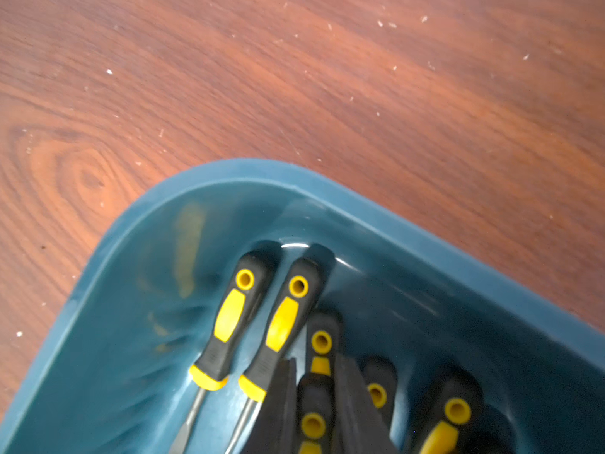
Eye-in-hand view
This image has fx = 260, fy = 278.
<question>Camera distance of pixel (249, 33)?</question>
<answer>roughly 15 cm</answer>
<question>I want to know how far pixel (294, 116) is from the camera.</question>
<answer>roughly 14 cm</answer>
<question>How far back from the lens is pixel (96, 86)?</question>
<answer>roughly 16 cm</answer>
